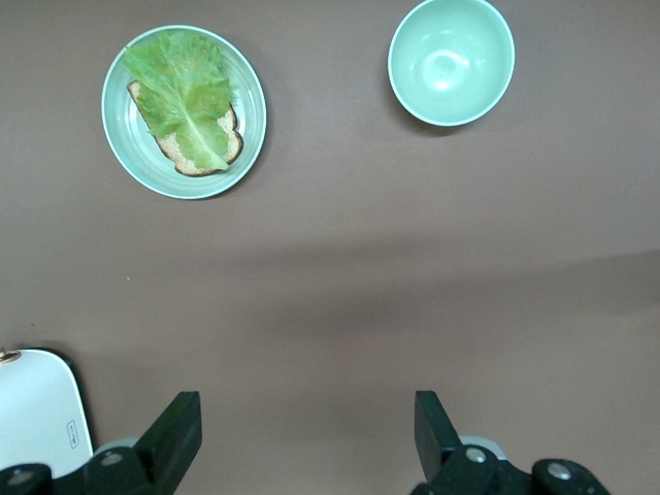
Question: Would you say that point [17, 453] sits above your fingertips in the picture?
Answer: no

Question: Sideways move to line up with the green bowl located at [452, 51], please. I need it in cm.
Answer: right: 14.8 cm

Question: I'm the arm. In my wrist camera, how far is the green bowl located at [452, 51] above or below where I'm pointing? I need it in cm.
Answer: up: 26.8 cm

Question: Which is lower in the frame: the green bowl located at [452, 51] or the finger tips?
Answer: the finger tips

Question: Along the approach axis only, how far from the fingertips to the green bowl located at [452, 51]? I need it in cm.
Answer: 32.1 cm

